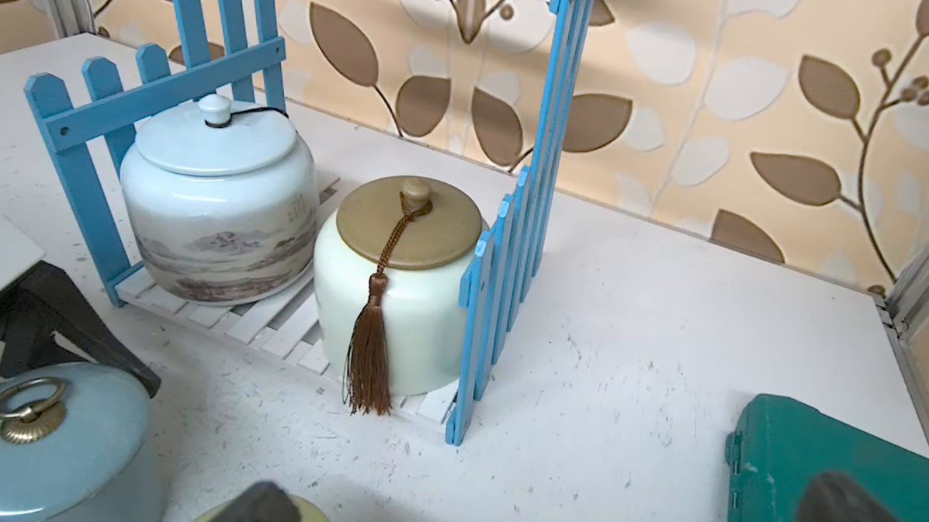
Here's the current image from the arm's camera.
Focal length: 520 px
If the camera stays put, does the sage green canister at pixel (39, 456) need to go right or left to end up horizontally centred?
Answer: Right
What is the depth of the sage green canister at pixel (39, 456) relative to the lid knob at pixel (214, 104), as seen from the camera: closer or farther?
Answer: Closer
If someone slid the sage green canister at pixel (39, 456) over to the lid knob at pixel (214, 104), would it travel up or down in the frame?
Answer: Up
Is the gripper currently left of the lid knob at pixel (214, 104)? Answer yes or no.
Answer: No
